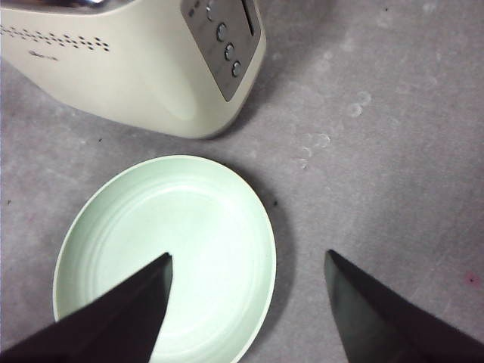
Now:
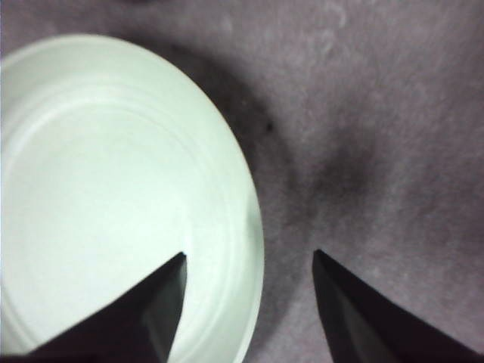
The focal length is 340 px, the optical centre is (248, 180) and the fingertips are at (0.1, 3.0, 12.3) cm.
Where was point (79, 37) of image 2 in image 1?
[170, 156]
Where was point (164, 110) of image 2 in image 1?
[218, 192]
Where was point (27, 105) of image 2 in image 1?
[136, 191]
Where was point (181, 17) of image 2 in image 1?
[229, 150]
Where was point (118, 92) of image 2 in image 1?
[191, 185]
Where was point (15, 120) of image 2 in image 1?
[127, 199]
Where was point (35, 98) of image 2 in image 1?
[142, 187]
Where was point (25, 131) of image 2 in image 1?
[130, 205]
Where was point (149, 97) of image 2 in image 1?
[210, 185]
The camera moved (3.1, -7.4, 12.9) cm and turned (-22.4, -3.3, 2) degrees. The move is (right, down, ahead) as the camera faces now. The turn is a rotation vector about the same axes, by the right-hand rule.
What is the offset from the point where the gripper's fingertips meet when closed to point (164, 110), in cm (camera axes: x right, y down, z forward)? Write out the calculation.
In image 1: (218, 192)
Lens distortion: small
Corrected for the turn = (218, 192) rotated by (22.4, 3.3, -2) degrees = (235, 55)
Disparity in x = 235 - 164 = 71 px
Pixels from centre = 235 - 248 = -13 px
Depth = (focal length * move right - pixels from centre * move ahead) / disparity = (340 * 3.1 - (-13) * 12.9) / 71 = (1054 - (-167.7)) / 71 = 1221.7 / 71 = 17.2 cm
Right of the camera = (x - centre x) * depth / focal length = (164 - 248) * 17.2 / 340 = -4.2 cm
Down from the camera = (y - centre y) * depth / focal length = (110 - 180) * 17.2 / 340 = -3.5 cm
Offset = (right, down, depth) - fingertips = (-4.2, -3.5, 17.2) - (0.1, 3.0, 12.3) = (-4.3, -6.5, 4.9) cm
Between the fingers? no
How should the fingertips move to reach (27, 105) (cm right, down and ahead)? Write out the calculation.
In image 1: (136, 191)
Lens distortion: small
Corrected for the turn = (136, 191) rotated by (22.4, 3.3, -2) degrees = (149, 58)
Disparity in x = 149 - 27 = 122 px
Pixels from centre = 149 - 248 = -99 px
Depth = (focal length * move right - pixels from centre * move ahead) / disparity = (340 * 3.1 - (-99) * 12.9) / 122 = (1054 - (-1277.1)) / 122 = 2331.1 / 122 = 19.1 cm
Right of the camera = (x - centre x) * depth / focal length = (27 - 248) * 19.1 / 340 = -12.4 cm
Down from the camera = (y - centre y) * depth / focal length = (105 - 180) * 19.1 / 340 = -4.2 cm
Offset = (right, down, depth) - fingertips = (-12.4, -4.2, 19.1) - (0.1, 3.0, 12.3) = (-12.5, -7.2, 6.8) cm
Between the fingers? no
